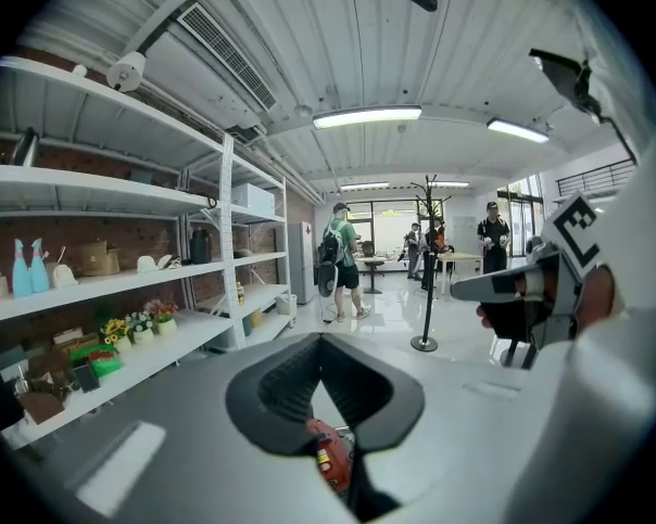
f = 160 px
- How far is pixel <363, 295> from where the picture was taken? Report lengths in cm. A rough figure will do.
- About 312 cm.
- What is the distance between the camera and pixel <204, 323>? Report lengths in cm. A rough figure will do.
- About 89 cm.
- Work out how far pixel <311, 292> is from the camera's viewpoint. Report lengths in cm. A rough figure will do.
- About 298 cm.
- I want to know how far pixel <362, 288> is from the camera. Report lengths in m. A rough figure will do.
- About 3.57 m.
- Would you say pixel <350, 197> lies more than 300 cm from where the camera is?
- Yes.
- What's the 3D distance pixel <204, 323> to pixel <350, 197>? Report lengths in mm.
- About 4943 mm.
